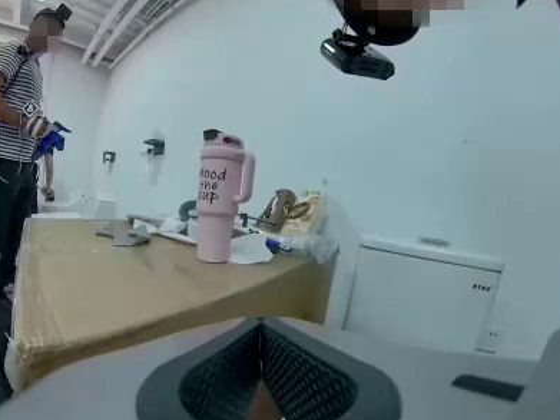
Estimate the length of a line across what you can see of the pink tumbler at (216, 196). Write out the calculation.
True size: about 10.2 cm
Edges: (198, 195), (249, 199)
Size in pixels = sqrt((249 - 198)^2 + (199 - 195)^2) = 51 px
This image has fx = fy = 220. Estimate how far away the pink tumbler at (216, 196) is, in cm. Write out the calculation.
Depth = focal length * true size / size in pixels = 220 * 10.2 / 51 = 44.0 cm
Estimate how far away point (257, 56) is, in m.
1.010
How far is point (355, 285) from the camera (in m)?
0.513
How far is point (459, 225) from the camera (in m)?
0.527
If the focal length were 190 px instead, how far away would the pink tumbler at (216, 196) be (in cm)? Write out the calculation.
Depth = focal length * true size / size in pixels = 190 * 10.2 / 51 = 38.0 cm
